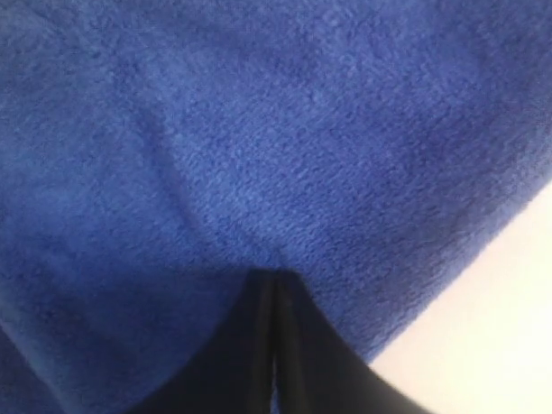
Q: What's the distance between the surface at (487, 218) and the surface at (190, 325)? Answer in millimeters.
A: Roughly 83 mm.
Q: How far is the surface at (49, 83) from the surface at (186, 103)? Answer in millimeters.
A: It's about 34 mm.
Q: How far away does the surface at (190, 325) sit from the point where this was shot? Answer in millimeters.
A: About 119 mm from the camera.
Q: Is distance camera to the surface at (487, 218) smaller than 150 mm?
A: Yes.
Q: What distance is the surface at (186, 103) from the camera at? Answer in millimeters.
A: I'd estimate 112 mm.
